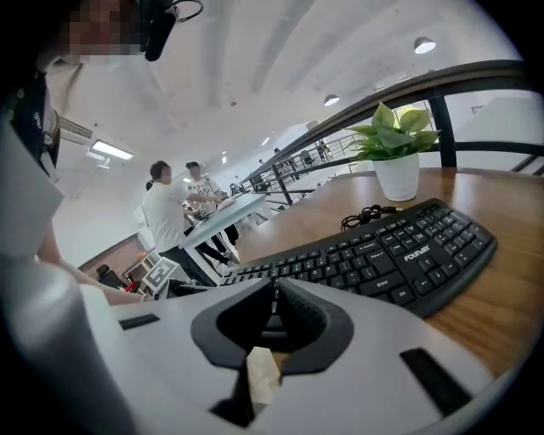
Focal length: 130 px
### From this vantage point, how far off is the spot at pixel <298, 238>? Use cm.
I'd say 30.4 centimeters.

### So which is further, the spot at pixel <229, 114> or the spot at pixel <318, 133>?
Looks like the spot at pixel <229, 114>.

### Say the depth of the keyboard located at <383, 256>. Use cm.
It's 12.3 centimeters away.

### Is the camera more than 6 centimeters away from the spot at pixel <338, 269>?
Yes

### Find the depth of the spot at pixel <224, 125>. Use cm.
Roughly 345.4 centimeters.

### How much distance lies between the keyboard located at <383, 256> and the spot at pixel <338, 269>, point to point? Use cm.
Somewhere around 5.8 centimeters.

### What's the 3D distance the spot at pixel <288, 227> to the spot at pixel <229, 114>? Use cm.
Estimated: 442.9 centimeters.

